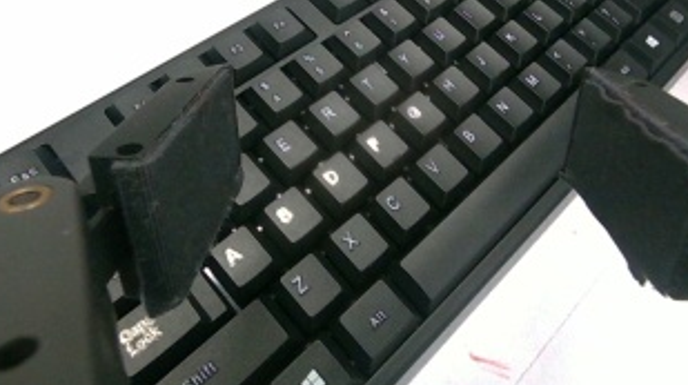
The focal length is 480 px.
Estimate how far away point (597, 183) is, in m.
0.10
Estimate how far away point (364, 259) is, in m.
0.14
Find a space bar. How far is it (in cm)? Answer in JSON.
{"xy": [435, 265], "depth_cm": 14.4}
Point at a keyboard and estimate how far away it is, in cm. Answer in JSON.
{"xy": [408, 65], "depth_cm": 17.7}
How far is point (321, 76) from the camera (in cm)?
16.9
